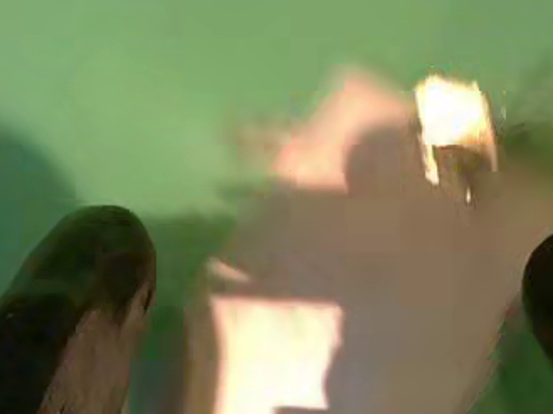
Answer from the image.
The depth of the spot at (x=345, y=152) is 12.2 cm.
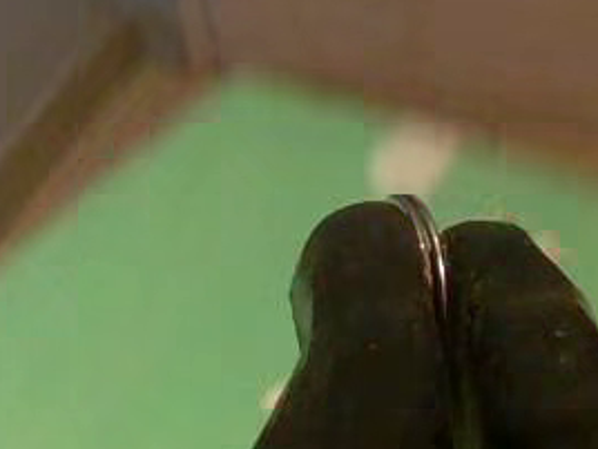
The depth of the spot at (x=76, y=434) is 29.8 cm.
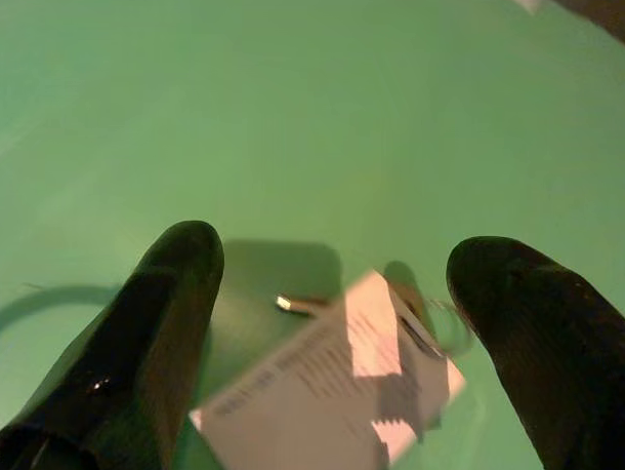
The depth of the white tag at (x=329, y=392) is 11.6 cm.
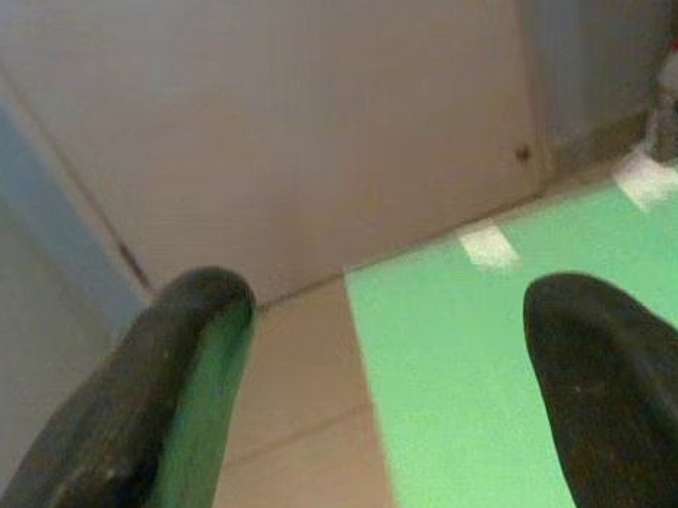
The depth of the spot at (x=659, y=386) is 6.6 cm.
